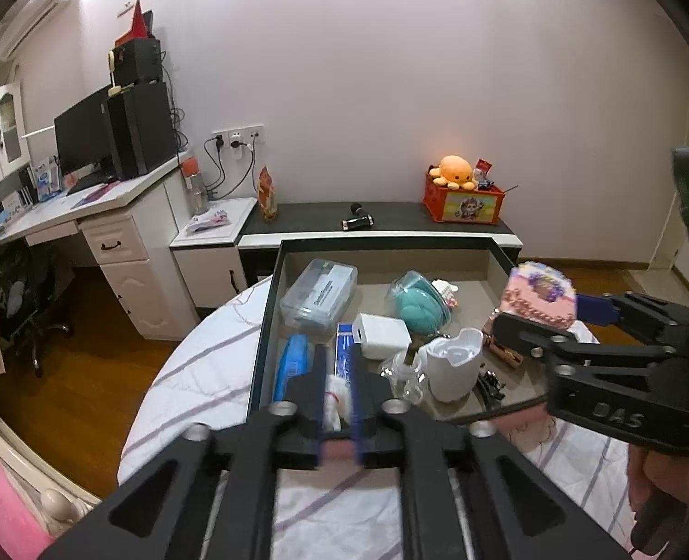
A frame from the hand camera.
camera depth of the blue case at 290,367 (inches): 9.4
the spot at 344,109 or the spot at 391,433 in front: spot at 391,433
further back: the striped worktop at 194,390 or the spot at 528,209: spot at 528,209
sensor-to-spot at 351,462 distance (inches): 7.5
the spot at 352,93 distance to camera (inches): 39.3
